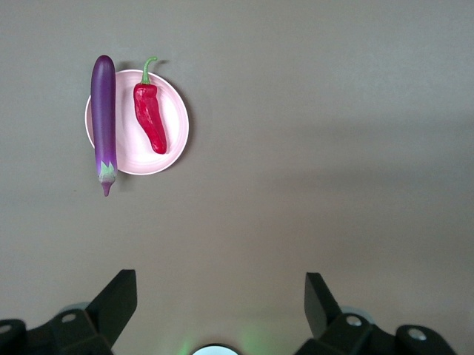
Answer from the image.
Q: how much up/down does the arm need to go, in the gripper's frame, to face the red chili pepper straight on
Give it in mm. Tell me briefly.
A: About 163 mm up.
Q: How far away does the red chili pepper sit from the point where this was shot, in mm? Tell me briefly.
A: 521 mm.
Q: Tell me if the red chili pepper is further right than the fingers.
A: Nope
